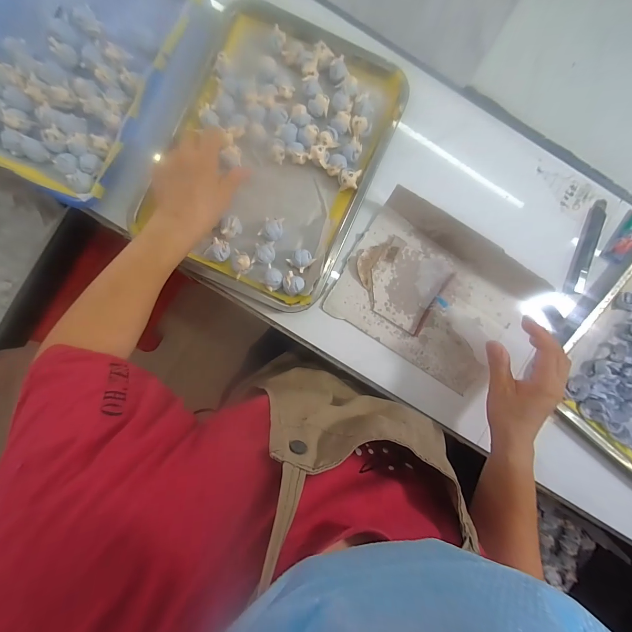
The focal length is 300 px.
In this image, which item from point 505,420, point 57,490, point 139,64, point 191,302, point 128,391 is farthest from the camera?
point 191,302

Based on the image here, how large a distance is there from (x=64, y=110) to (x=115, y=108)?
69 mm

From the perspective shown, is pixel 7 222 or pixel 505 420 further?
pixel 7 222

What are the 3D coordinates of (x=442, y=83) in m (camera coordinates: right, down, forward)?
(0.176, -0.324, 0.419)

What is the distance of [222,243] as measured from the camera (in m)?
0.38

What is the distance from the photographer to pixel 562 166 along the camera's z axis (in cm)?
41.2

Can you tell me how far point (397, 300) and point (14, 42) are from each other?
588mm

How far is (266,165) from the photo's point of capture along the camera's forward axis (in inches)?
16.04

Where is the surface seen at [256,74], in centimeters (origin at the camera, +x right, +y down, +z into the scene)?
(-7.7, -31.2, 39.3)

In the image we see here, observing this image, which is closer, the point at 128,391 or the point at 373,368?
the point at 128,391

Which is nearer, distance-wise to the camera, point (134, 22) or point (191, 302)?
point (134, 22)

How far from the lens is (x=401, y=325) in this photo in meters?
0.41

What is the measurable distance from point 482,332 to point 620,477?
28.0 centimetres

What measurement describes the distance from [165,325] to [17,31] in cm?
92.4

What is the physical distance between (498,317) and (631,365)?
0.18 meters

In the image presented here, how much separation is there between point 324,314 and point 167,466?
25.2 centimetres

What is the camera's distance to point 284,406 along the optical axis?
29.9 centimetres

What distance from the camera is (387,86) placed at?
0.40 m

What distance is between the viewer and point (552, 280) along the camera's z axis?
42.6 centimetres

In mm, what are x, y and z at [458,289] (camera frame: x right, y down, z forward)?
(194, -36, 412)

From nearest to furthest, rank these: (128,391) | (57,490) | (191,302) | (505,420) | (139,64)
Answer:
(57,490) < (128,391) < (505,420) < (139,64) < (191,302)

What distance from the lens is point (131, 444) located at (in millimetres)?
208

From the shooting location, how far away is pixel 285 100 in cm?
39.3
